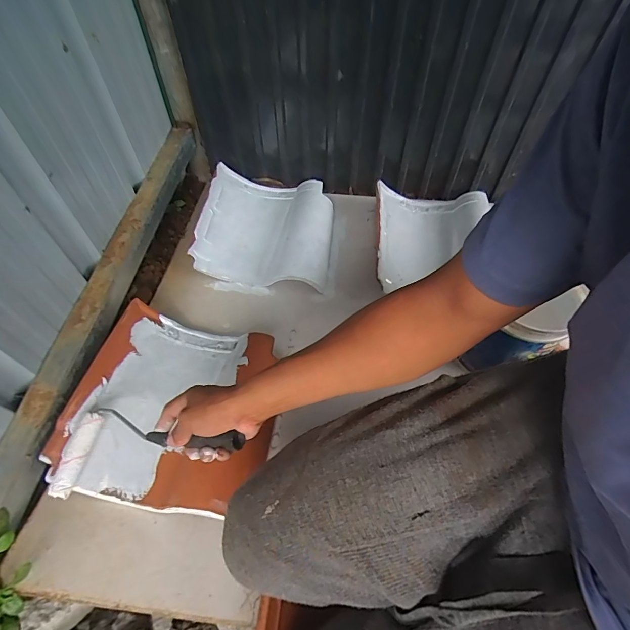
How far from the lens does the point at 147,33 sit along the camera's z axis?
31.46 inches

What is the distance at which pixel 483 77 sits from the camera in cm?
80.5

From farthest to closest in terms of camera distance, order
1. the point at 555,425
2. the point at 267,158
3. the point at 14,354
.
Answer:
the point at 267,158 > the point at 14,354 > the point at 555,425

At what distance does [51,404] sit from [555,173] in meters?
0.67

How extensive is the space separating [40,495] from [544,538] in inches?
24.20

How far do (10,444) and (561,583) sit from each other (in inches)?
26.17

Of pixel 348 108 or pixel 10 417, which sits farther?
pixel 348 108

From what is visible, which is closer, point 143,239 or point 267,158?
point 143,239

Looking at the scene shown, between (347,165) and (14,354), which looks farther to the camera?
(347,165)

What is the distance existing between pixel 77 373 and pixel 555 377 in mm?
656

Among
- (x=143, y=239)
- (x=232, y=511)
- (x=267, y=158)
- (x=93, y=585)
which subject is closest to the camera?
(x=232, y=511)

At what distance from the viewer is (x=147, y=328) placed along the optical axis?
0.70 meters

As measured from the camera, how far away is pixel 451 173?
99.8cm

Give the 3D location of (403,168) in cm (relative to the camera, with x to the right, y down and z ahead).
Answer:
(23.4, -38.9, 100.4)

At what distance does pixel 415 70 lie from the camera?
82.6 centimetres

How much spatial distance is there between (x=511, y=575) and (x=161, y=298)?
738mm

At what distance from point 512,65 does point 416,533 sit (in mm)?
898

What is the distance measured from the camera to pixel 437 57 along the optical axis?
2.616ft

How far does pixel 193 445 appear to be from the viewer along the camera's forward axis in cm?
46.0

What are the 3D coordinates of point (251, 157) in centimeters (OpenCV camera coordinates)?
(-17.5, -43.1, 103.4)

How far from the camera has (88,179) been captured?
0.70 m

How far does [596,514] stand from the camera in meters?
0.25

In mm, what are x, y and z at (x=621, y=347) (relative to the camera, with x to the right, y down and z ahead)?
(152, 16, 188)
